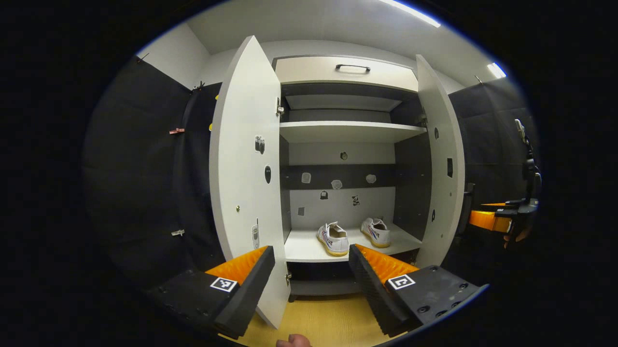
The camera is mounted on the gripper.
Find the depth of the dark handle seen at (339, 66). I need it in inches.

14.4

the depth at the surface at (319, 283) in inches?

18.1

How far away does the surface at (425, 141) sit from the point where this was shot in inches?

15.6

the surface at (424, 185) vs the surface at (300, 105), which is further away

surface at (300, 105)

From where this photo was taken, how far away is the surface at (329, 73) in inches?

14.7

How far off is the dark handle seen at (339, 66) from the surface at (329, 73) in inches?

1.8

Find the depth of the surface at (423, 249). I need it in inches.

13.7

